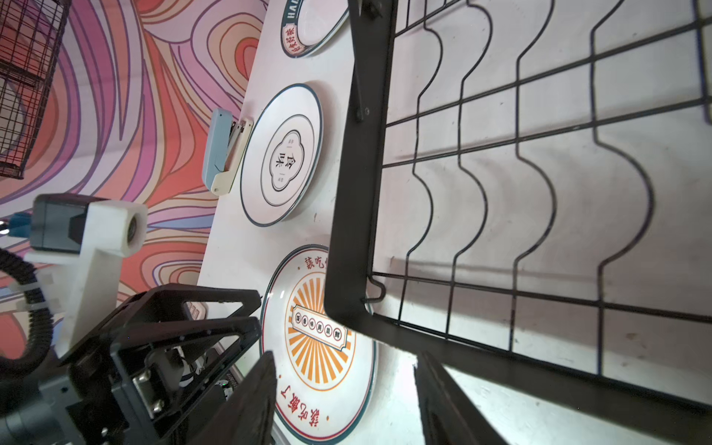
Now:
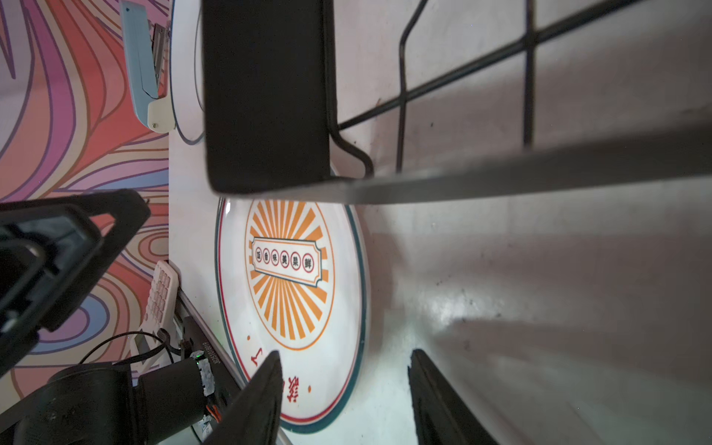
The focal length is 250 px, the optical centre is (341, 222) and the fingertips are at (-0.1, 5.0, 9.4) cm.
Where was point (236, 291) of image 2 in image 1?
[274, 339]
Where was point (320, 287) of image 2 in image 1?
[343, 351]
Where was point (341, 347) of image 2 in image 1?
[354, 393]
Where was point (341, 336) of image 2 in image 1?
[355, 385]
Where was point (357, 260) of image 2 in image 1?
[372, 341]
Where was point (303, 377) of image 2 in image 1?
[322, 410]
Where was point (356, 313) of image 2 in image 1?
[368, 373]
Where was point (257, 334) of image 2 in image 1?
[287, 374]
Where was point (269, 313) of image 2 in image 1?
[300, 361]
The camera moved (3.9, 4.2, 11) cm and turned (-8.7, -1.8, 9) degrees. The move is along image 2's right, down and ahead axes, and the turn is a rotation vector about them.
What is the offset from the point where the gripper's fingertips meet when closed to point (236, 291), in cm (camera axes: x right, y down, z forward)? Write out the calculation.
Match in image 1: (274, 339)
Lens distortion: small
With the camera's turn undone = (274, 339) rotated by (8.7, 1.8, -9) degrees = (301, 303)
Shift in x = 301 - 236 = 65 px
Pixels from centre = 301 - 341 = -40 px
Depth = (focal length · move right - pixels from centre · move ahead) / shift = (250 · 3.9 - (-40) · 11) / 65 = (975 - (-440)) / 65 = 1415 / 65 = 21.8 cm
Right of the camera ≈ -9.2 cm
Down from the camera ≈ 5.6 cm
Offset = (right, down, depth) - fingertips = (-9.2, 5.6, 21.8) - (-0.1, 5.0, 9.4) = (-9.1, 0.6, 12.4) cm
Is that point where the fingertips would close? no
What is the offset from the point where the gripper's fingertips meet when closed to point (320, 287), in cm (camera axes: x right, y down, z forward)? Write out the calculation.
Match in image 1: (343, 351)
Lens distortion: small
With the camera's turn undone = (343, 351) rotated by (8.7, 1.8, -9) degrees = (367, 304)
Shift in x = 367 - 320 = 47 px
Pixels from centre = 367 - 341 = 26 px
Depth = (focal length · move right - pixels from centre · move ahead) / shift = (250 · 3.9 - 26 · 11) / 47 = (975 - 286) / 47 = 689 / 47 = 14.7 cm
Right of the camera ≈ -1.2 cm
Down from the camera ≈ 3.6 cm
Offset = (right, down, depth) - fingertips = (-1.2, 3.6, 14.7) - (-0.1, 5.0, 9.4) = (-1.1, -1.4, 5.3) cm
Is that point where the fingertips would close? no
